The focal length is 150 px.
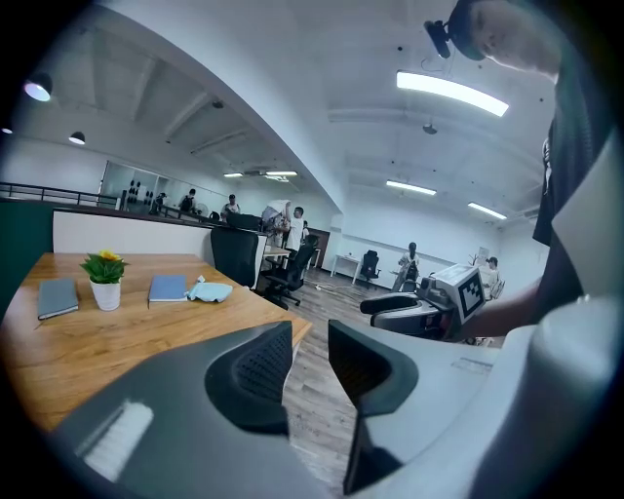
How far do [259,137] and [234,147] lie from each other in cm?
120.9

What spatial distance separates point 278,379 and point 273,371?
0.037 ft

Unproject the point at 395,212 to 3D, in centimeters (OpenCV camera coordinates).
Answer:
(259.9, -109.6, 416.6)

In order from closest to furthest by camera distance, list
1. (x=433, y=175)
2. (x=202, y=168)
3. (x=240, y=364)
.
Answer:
(x=240, y=364), (x=433, y=175), (x=202, y=168)

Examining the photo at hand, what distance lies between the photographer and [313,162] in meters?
2.255

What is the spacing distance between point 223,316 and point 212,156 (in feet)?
20.954

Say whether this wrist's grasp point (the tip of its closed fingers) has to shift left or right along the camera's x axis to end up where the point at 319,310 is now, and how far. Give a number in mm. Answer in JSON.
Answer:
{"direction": "right", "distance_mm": 111}

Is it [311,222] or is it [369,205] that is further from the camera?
[311,222]

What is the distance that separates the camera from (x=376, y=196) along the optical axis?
433.2cm

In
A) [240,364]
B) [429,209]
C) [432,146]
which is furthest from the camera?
[429,209]

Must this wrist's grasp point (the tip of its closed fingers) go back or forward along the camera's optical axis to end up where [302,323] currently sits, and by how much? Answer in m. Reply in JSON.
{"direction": "forward", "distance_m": 0.455}

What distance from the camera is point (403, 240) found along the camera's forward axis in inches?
161.92

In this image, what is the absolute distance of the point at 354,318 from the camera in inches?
88.98

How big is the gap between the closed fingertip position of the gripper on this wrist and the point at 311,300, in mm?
2572

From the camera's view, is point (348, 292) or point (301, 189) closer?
point (348, 292)

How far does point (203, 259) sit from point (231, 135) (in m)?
4.004

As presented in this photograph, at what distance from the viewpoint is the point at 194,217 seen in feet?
8.413

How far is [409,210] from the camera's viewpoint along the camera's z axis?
401.5 centimetres

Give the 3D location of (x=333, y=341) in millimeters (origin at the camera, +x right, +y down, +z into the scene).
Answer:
(15, 66, 92)

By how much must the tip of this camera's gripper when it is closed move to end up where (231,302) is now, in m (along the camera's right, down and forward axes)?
(-0.343, 0.175, 0.441)

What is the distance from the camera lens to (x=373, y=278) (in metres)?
4.253

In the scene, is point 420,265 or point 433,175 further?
point 420,265

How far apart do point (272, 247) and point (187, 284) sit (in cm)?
197.6

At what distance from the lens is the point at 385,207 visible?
4257mm

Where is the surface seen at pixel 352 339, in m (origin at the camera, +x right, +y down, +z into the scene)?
(0.023, 0.052, 0.075)

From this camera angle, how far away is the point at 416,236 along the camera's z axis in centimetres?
396.9

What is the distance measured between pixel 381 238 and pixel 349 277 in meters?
1.601
